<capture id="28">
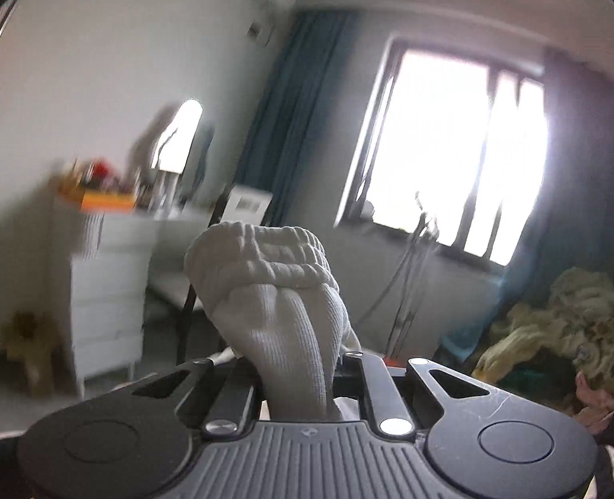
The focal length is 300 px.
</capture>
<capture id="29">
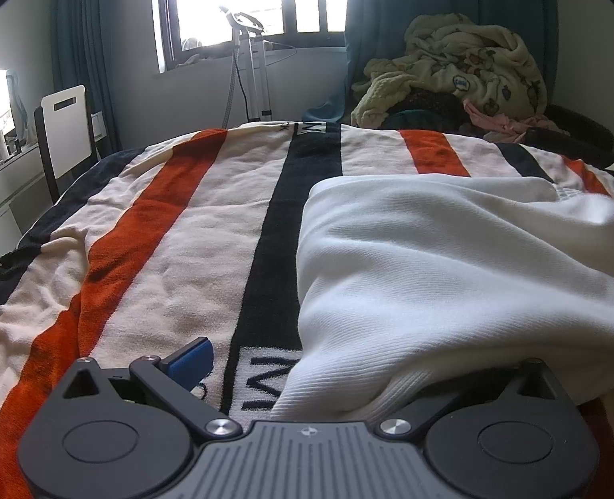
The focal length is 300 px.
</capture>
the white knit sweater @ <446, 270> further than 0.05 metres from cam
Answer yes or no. yes
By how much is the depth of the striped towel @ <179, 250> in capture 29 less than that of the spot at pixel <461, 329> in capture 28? 1.10 metres
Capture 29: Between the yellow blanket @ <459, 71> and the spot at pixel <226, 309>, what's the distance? 1.41 metres
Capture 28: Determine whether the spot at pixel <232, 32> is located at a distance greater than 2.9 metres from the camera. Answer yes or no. no
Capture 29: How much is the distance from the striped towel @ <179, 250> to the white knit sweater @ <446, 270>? 0.25 metres
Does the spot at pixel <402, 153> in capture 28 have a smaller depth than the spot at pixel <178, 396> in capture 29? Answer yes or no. no
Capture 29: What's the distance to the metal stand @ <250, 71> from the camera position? 1.21 metres
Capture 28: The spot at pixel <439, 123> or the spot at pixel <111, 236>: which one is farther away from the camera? the spot at pixel <439, 123>
